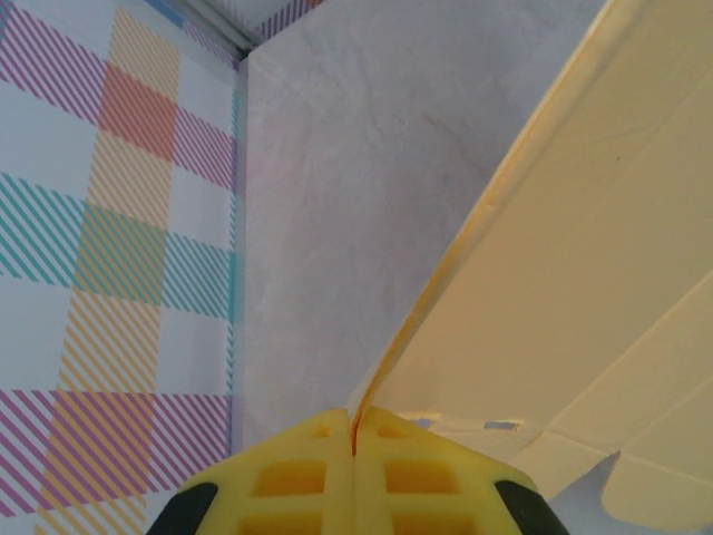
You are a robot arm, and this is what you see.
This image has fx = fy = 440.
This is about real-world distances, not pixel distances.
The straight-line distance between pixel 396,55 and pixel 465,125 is 132 millimeters.
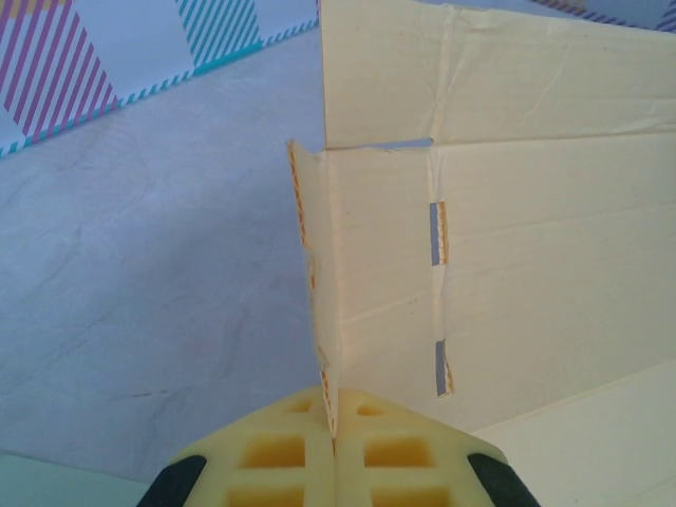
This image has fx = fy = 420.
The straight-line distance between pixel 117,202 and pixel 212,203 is 71 millimeters.
